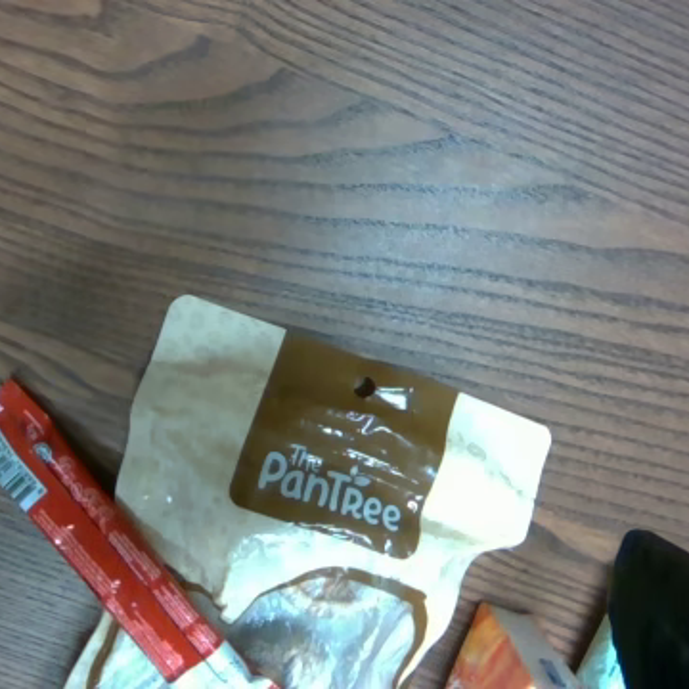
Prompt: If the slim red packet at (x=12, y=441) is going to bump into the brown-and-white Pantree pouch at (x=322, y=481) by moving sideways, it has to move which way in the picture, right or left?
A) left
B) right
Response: B) right

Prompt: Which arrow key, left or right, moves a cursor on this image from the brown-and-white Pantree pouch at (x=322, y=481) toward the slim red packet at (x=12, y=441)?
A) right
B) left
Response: B) left

